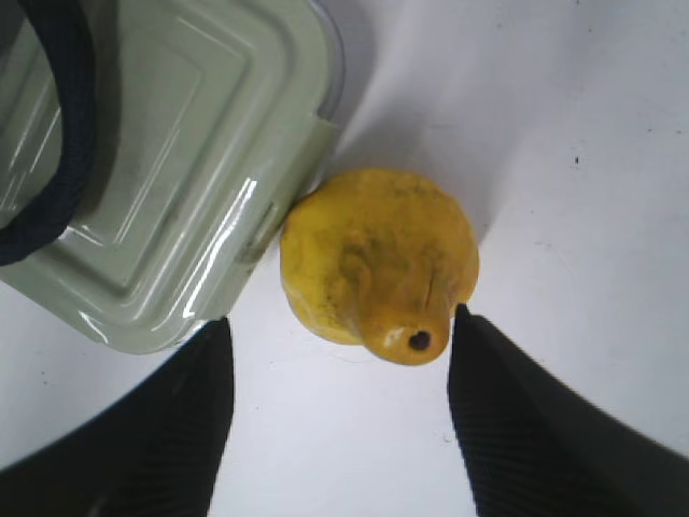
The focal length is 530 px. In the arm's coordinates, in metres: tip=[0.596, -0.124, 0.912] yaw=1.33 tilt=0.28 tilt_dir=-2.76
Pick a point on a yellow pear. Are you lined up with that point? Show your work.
Yellow pear: at (379, 248)
Where the gripper would land: (358, 304)
Gap right in the picture ≈ 0.005 m
Gap up in the picture ≈ 0.014 m
Picture right, in the arm's axes = (cos(yaw), sin(yaw)) = (cos(1.33), sin(1.33)) = (0.238, 0.971)
Picture up, in the arm's axes = (-sin(yaw), cos(yaw)) = (-0.971, 0.238)
Move = gap right · picture right + gap up · picture up = 0.005 · (0.238, 0.971) + 0.014 · (-0.971, 0.238) = (-0.012, 0.008) m
Goal = tip + move = (0.596, -0.124) + (-0.012, 0.008) = (0.584, -0.116) m
Length of the move = √((-0.012)² + 0.008²) = 0.014 m
Lined up (within 0.02 m)? 0.014 < 0.02, so yes
